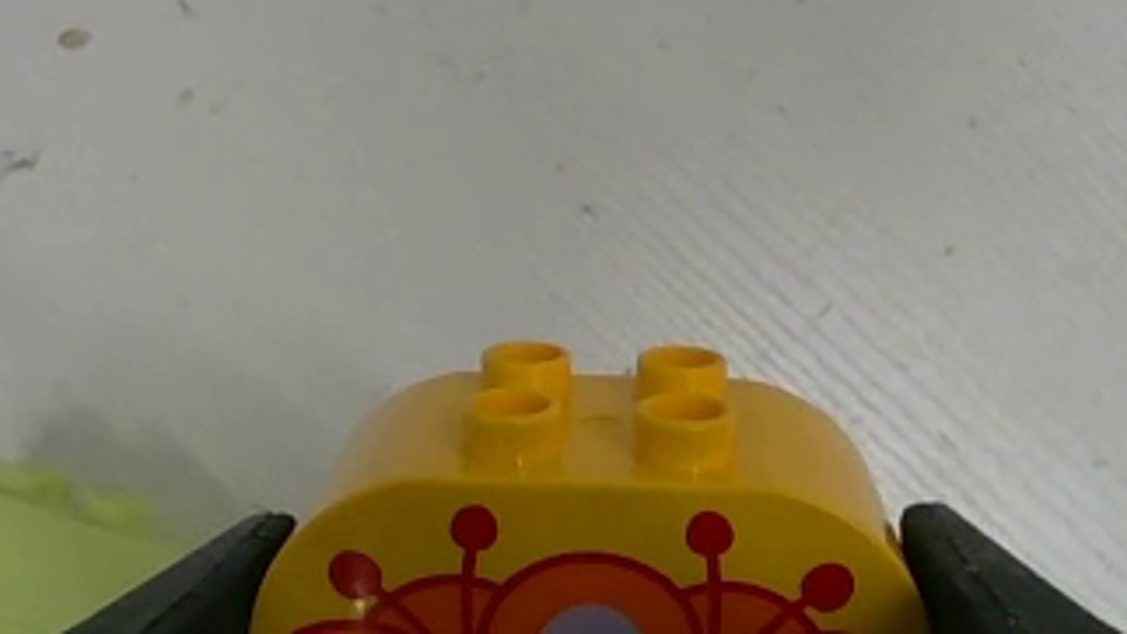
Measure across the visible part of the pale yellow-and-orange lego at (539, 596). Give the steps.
True size ≈ 5.9 cm
Edge pixels: (265, 590), (920, 606)
Size in pixels = √((920 − 265)² + (606 − 590)²) = 655 px
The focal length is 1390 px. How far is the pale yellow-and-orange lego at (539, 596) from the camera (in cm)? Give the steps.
Distance = focal length × true size / size in pixels = 1390 × 5.9 / 655 = 12.5 cm
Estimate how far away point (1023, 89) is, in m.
0.294
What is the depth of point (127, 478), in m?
0.265
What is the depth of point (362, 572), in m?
0.122
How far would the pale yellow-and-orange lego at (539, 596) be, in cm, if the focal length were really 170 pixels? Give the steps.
Distance = focal length × true size / size in pixels = 170 × 5.9 / 655 = 1.5 cm
